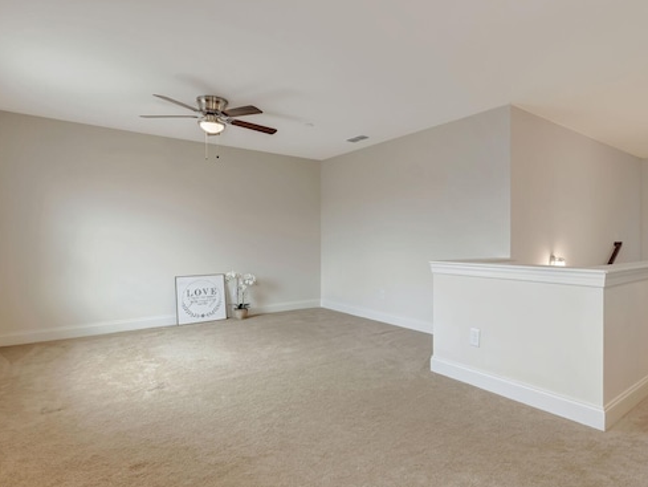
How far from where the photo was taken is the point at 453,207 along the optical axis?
4.44 meters

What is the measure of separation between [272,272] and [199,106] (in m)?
2.97

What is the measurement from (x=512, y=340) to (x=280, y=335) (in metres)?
2.83

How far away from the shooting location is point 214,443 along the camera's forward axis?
2.29 metres

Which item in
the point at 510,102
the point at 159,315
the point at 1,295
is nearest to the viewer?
the point at 510,102

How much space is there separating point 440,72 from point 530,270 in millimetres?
1764

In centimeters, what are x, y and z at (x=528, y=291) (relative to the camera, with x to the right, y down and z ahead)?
(144, 34, 262)

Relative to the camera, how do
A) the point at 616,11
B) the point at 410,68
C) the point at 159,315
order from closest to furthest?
the point at 616,11
the point at 410,68
the point at 159,315

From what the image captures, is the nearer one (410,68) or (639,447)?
(639,447)

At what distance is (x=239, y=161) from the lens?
6.09m

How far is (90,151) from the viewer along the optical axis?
510 cm

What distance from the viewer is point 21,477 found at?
2.04m

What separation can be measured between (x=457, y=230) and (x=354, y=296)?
7.22ft

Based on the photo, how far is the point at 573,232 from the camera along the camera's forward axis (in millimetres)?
4677

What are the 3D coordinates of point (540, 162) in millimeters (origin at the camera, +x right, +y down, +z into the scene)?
(2430, -908, 4187)

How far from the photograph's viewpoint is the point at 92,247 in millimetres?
5088

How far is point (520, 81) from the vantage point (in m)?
3.29

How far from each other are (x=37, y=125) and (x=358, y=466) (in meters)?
5.08

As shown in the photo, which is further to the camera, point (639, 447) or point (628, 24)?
point (628, 24)

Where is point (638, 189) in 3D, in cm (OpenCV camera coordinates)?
(521, -90, 602)

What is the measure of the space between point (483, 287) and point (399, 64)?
1872 millimetres

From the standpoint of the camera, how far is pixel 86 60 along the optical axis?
10.8ft

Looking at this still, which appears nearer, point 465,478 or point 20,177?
point 465,478
